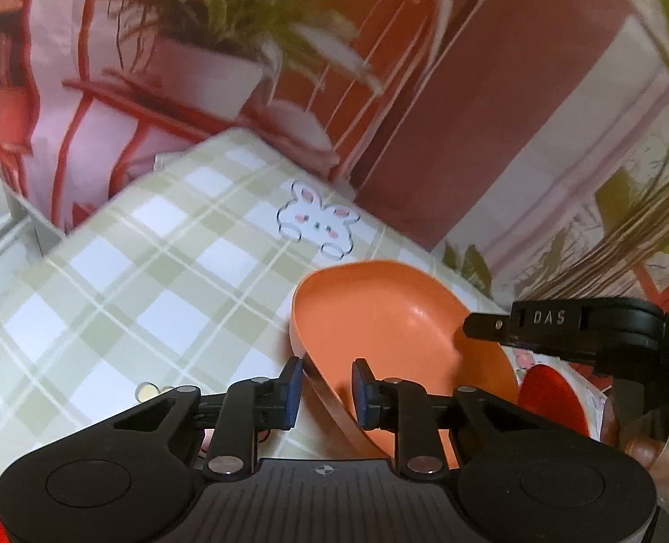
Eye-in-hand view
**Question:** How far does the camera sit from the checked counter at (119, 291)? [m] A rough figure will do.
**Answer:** around 0.17 m

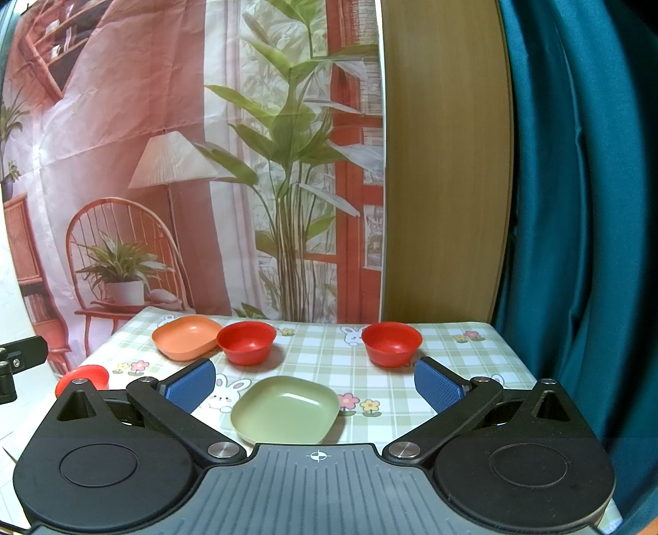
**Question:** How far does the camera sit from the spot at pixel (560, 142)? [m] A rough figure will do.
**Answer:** around 0.49 m

